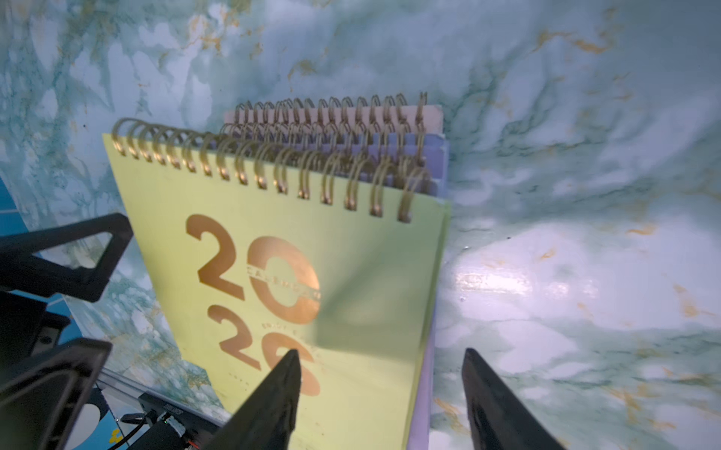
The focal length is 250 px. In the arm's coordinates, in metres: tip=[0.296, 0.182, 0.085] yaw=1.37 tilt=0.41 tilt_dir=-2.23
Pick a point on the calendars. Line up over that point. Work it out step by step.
Calendars: pixel (350, 253)
Going straight down, the gripper lands at: (418, 271)
Error right in the picture ≈ -0.006 m
Error up in the picture ≈ 0.045 m
Picture right, in the arm's axes = (cos(yaw), sin(yaw)) = (cos(1.37), sin(1.37)) = (0.199, 0.980)
Picture up, in the arm's axes = (-sin(yaw), cos(yaw)) = (-0.980, 0.199)
Move = error right × picture right + error up × picture up = -0.006 × (0.199, 0.980) + 0.045 × (-0.980, 0.199) = (-0.045, 0.003) m
Target = tip + move = (0.296, 0.182) + (-0.045, 0.003) = (0.251, 0.185) m
Distance to move = √((-0.045)² + 0.003²) = 0.045 m
Lined up to begin with (within 0.02 m)? 0.045 ≥ 0.02, so no
